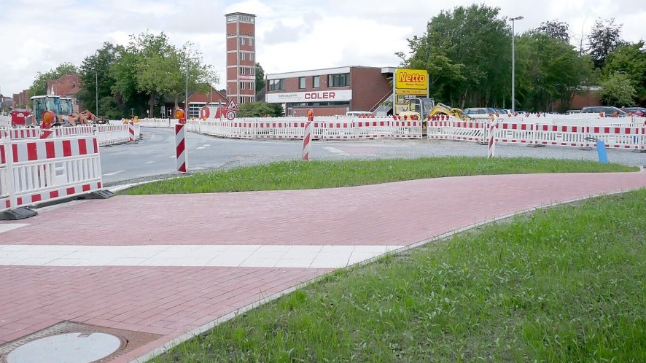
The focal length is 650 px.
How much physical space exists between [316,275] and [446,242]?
1.81m

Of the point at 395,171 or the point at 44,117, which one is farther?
the point at 44,117

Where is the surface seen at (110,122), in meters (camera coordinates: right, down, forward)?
(-19.29, -5.39, 59.38)

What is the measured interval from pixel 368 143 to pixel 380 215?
24.4 meters

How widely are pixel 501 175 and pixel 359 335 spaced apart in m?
11.0

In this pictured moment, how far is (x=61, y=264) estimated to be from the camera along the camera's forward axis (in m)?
7.03

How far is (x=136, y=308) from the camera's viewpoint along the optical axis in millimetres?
5400

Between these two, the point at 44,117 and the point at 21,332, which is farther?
the point at 44,117

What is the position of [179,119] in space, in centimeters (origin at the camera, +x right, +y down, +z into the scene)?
(-369, -159, 1684)

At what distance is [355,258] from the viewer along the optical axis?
692 centimetres

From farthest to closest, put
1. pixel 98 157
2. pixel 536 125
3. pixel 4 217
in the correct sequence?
pixel 536 125
pixel 98 157
pixel 4 217

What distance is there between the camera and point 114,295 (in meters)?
5.82

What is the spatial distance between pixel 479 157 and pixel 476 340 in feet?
49.3

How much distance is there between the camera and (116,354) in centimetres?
445

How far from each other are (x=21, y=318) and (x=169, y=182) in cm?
848

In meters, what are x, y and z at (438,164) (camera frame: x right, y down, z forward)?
(2.96, -0.44, 16.69)

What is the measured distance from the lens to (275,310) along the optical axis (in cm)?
501

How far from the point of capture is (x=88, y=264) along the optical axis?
6996mm

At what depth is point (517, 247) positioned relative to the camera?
6.74 m

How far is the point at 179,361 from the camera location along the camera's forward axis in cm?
415

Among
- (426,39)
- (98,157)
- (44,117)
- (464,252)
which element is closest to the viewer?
(464,252)

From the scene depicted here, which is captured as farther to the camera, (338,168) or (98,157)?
(338,168)

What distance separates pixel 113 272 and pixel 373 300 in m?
2.94
